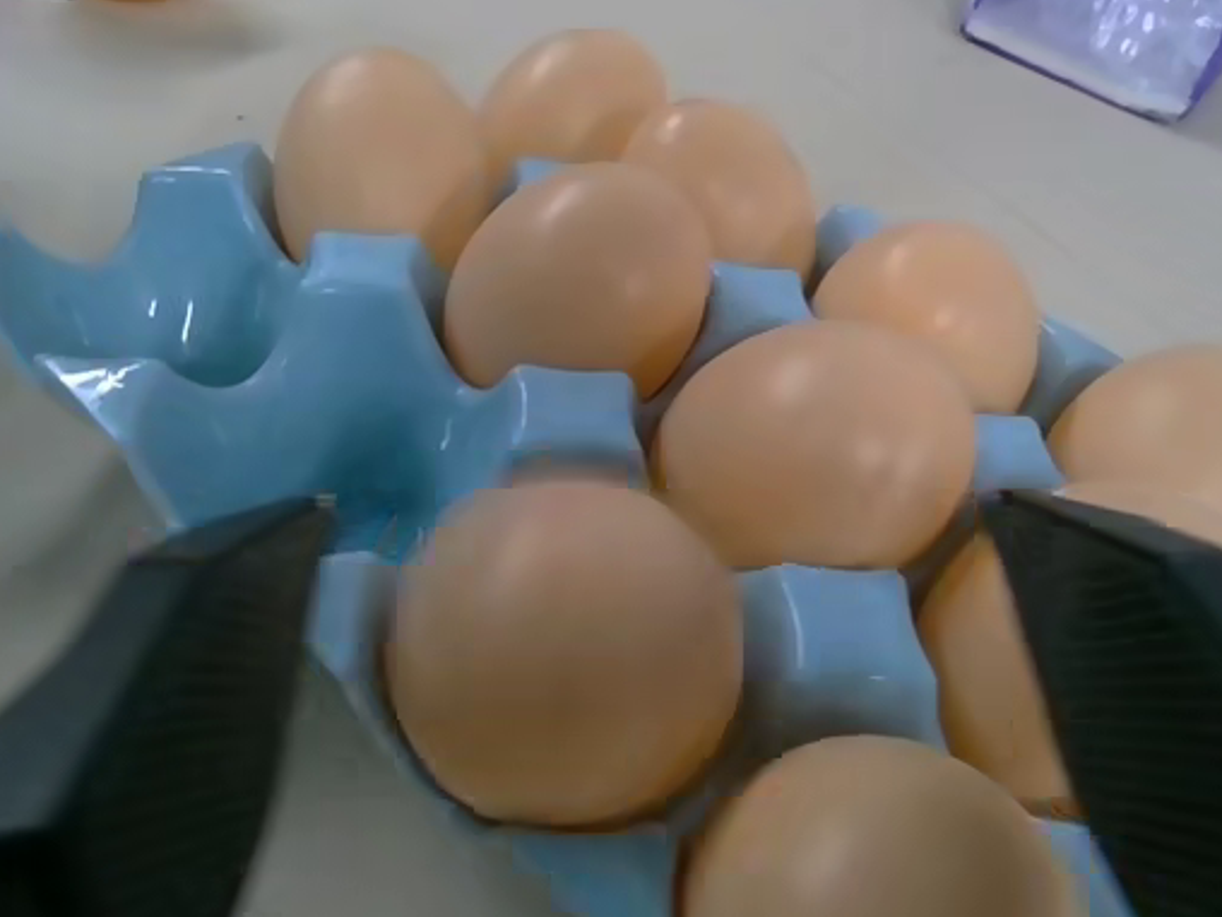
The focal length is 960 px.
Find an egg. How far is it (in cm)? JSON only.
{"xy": [871, 889], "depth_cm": 9.1}
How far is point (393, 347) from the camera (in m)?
0.161
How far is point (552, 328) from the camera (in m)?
0.160
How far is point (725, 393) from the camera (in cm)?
14.8
